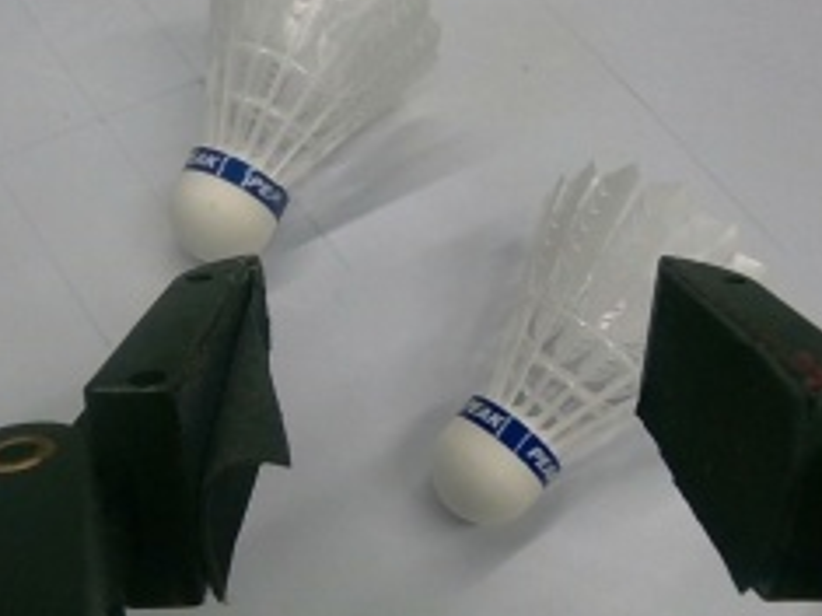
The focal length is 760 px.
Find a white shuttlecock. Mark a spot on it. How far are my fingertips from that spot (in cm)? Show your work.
Where the fingertips would meet: pixel (454, 331), depth ≈ 10.8 cm
White shuttlecock: pixel (557, 404), depth ≈ 16.3 cm
Forward = object depth - fingertip depth = 16.3 - 10.8 = 5.5 cm
Right of the fingertips ≈ 2.5 cm
Down from the fingertips ≈ 1.3 cm
Straight-line distance = sqrt(forward^2 + right^2 + down^2) = sqrt(5.5^2 + 2.5^2 + 1.3^2) = 6.2 cm
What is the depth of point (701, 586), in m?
0.183
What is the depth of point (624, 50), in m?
0.259
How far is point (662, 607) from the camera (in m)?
0.179
